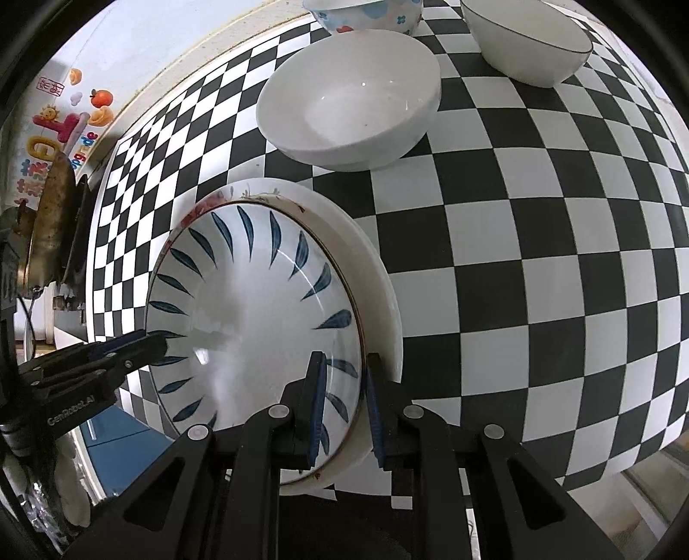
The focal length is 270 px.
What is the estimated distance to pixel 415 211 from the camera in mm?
154

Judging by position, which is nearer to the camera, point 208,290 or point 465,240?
point 465,240

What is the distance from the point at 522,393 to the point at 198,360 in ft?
0.74

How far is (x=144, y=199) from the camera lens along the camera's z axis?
10.49 inches

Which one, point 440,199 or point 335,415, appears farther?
point 440,199

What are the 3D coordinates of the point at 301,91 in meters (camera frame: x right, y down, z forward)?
(-0.029, -0.141, 0.145)

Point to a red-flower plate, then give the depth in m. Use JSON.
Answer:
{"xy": [379, 293], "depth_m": 0.115}

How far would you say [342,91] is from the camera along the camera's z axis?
0.16 meters

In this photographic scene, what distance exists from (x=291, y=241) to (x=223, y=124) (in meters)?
0.20

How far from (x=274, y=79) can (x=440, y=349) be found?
0.20m

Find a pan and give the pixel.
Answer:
(47, 224)

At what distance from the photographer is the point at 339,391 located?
126 millimetres

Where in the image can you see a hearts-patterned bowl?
(366, 13)

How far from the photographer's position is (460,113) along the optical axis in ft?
0.47

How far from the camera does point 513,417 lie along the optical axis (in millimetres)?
124

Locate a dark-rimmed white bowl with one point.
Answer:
(525, 43)

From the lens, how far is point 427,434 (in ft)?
0.21

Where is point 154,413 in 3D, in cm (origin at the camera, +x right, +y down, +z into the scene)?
(-22.6, 14.6, 23.4)

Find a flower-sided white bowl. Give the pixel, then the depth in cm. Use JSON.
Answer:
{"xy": [353, 103], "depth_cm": 16.0}

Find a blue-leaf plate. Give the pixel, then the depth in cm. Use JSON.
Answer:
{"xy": [254, 318], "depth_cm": 16.2}

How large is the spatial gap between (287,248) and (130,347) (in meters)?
0.12

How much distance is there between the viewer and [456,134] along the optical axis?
0.478 feet

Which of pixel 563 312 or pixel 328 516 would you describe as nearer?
pixel 563 312
